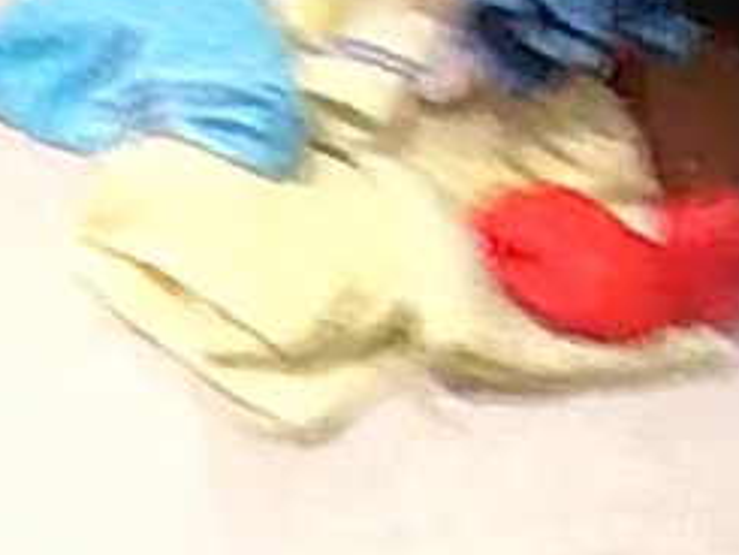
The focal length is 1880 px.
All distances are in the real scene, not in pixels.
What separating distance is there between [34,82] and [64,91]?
2.8cm

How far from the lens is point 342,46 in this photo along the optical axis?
1085 millimetres

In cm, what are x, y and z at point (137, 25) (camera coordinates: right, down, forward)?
(-14.4, -15.7, 115.8)

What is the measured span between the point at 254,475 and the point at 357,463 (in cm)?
5.4

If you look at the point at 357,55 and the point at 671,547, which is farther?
the point at 357,55

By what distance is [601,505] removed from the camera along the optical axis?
95.3cm

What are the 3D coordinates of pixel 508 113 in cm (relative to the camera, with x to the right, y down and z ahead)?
(7.7, -9.2, 105.6)

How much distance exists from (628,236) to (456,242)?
9.0cm

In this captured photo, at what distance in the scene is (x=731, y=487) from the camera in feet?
3.12

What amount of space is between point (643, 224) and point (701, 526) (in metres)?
0.18

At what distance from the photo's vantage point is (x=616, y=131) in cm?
104.4

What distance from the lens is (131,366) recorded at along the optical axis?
1.02m

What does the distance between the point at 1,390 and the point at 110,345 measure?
0.272 feet

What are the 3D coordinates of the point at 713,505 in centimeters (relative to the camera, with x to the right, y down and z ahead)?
(16.8, 11.1, 94.8)

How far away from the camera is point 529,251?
101.4 cm

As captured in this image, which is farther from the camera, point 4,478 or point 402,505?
point 4,478

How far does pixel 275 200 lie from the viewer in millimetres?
1037

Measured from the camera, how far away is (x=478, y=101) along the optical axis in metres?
1.06

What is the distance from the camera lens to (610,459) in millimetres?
963

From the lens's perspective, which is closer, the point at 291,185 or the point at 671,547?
the point at 671,547

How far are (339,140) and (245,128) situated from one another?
2.36 inches
